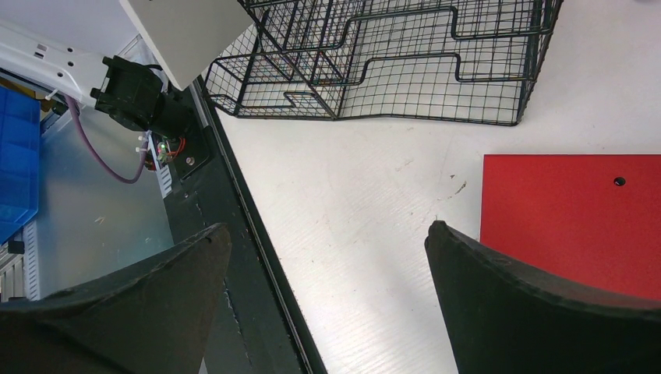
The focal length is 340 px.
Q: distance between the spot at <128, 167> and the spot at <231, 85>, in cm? 25.7cm
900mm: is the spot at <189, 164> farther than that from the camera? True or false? false
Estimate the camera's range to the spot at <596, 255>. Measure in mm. 287mm
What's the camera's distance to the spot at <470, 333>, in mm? 104mm
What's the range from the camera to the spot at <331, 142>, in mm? 449mm
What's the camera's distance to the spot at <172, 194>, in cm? 54.8cm
